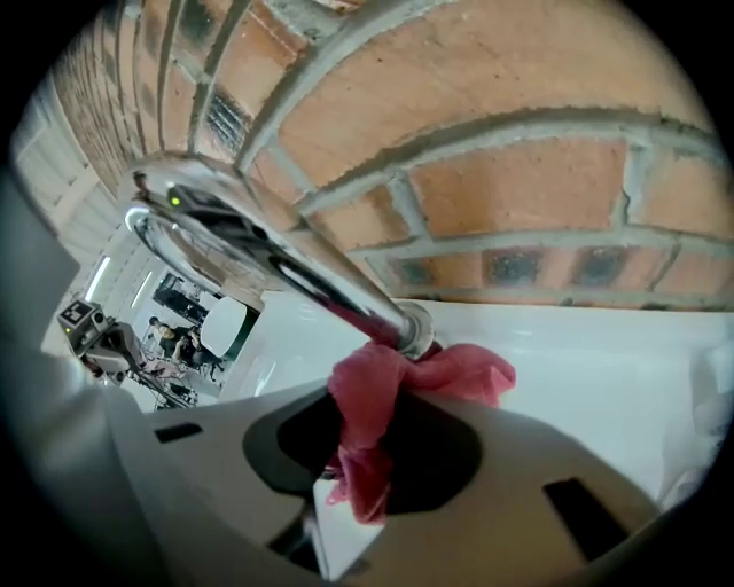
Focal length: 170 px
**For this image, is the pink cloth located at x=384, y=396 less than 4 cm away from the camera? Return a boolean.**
False

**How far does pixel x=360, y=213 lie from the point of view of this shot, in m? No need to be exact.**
About 0.12 m.

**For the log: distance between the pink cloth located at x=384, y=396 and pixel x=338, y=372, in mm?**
About 27 mm.

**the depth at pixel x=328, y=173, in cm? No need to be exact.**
About 10 cm.

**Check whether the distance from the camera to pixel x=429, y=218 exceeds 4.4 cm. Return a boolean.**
True

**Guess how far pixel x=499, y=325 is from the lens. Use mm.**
About 141 mm.

